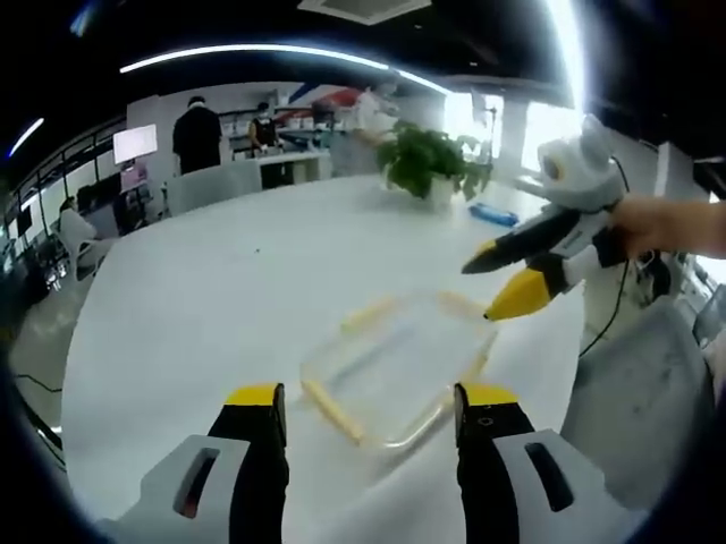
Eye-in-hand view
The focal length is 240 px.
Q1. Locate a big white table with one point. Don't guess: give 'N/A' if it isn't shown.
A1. (250, 283)

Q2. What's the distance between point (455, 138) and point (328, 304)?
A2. Somewhere around 27.2 inches.

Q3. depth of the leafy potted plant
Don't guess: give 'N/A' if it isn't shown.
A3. That's 25.4 inches.

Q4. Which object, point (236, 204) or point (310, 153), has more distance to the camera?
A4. Point (310, 153) sits farther back.

